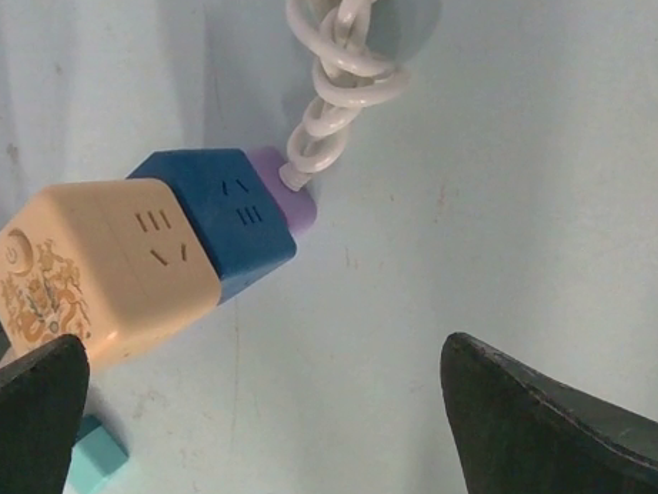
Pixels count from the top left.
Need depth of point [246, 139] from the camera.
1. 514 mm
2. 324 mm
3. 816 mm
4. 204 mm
2

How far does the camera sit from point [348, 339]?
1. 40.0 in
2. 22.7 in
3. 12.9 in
3

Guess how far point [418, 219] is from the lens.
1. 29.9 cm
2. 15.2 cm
1

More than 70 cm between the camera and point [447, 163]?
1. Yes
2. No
2

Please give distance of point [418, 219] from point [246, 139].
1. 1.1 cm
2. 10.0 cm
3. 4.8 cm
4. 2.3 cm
2

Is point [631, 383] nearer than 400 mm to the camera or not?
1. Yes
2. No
1

